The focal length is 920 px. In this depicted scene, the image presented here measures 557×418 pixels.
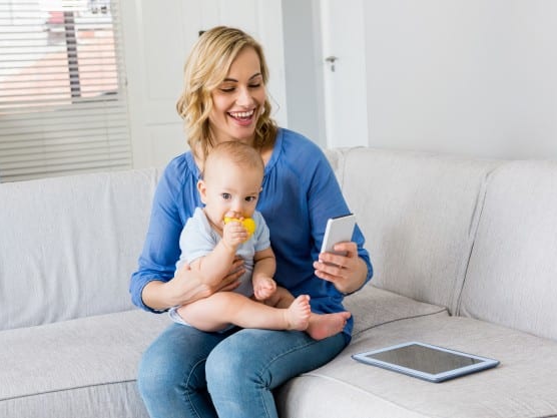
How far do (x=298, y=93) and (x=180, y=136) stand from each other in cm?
72

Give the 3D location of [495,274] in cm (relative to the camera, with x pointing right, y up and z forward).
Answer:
(53, -16, 227)

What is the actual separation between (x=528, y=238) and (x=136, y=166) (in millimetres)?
3390

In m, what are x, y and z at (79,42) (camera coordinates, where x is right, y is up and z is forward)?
(-1.10, 0.92, 5.12)

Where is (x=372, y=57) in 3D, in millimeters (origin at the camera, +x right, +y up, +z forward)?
(340, 549, 3353)

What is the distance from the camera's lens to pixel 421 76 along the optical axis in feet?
10.2

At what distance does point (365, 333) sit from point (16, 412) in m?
0.81

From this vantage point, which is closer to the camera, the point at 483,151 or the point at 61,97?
the point at 483,151

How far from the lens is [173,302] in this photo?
2010 mm

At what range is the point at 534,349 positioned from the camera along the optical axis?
1.98m

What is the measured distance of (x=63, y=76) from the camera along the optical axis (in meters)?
5.13

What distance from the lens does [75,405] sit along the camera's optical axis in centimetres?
200

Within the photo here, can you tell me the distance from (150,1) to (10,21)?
0.76 metres

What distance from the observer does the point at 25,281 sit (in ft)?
8.32

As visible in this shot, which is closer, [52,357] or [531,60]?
[52,357]

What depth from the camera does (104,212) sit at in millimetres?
2633

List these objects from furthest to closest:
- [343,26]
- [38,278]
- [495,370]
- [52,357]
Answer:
[343,26] > [38,278] > [52,357] > [495,370]

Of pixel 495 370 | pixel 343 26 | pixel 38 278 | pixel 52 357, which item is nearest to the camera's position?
pixel 495 370

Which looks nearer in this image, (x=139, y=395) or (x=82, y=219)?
(x=139, y=395)

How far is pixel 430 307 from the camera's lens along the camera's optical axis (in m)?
2.41

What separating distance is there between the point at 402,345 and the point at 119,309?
0.94 meters

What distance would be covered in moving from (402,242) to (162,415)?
3.10 feet

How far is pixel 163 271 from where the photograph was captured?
7.01ft
